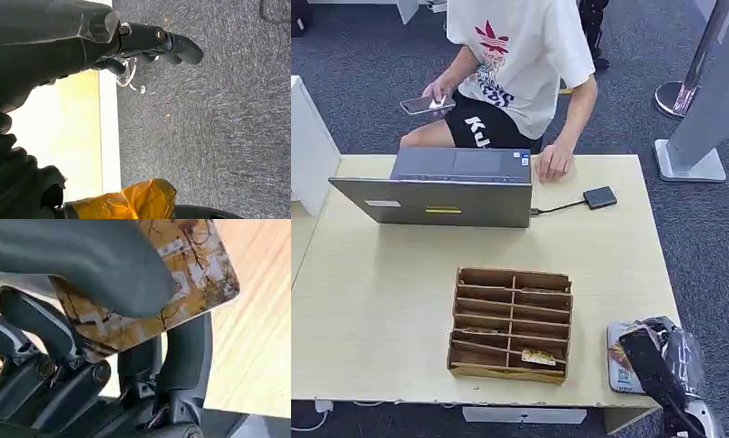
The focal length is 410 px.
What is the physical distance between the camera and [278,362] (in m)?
0.281

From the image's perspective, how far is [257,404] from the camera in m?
0.300

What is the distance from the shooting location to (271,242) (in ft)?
0.739

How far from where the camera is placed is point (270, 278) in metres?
0.239

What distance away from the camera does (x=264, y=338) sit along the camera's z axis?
0.264m

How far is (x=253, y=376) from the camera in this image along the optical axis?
28.1 cm

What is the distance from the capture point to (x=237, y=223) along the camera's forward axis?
0.212 meters

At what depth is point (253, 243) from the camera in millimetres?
221

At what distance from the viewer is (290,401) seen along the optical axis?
12.23 inches
